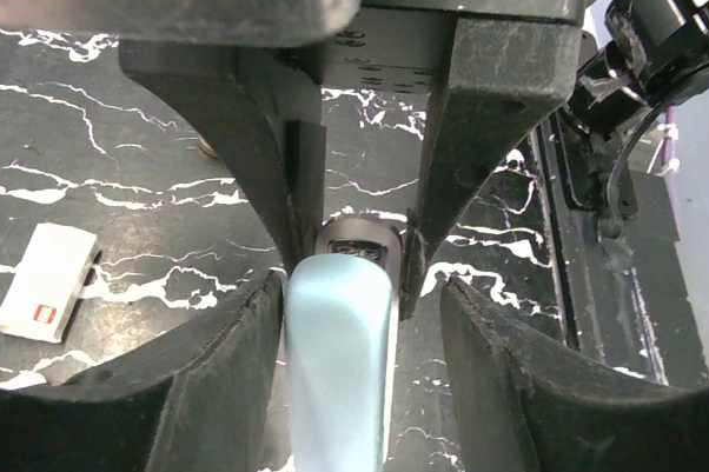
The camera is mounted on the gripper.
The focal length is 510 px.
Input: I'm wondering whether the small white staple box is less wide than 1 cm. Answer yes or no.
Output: no
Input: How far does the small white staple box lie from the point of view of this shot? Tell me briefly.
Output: Depth: 24.9 cm.
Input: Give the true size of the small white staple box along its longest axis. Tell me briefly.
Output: 5.7 cm.
